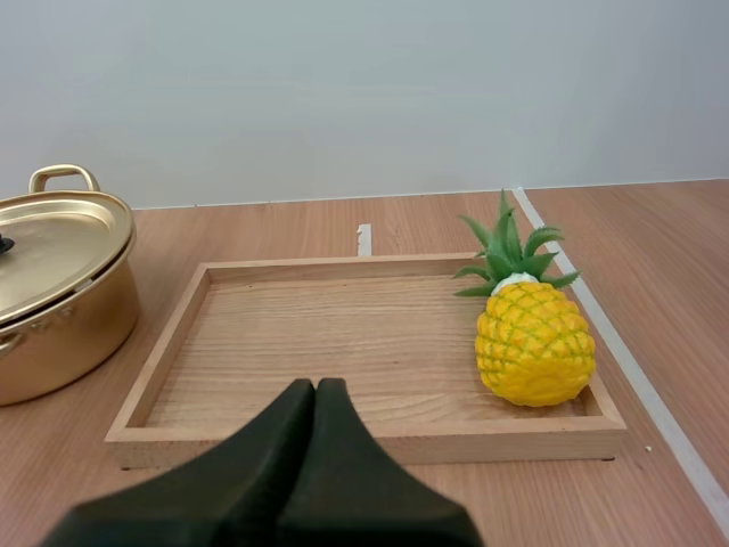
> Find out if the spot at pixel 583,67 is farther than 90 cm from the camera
no
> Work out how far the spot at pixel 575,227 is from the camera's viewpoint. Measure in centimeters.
Looks like 40.7 cm.
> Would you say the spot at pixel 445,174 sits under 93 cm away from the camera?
yes
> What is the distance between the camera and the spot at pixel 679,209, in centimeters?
Maybe 42.3 cm.
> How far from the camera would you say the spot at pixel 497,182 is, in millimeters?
Approximately 470 mm.
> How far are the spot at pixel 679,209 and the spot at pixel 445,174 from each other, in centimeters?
I get 22.7 cm.
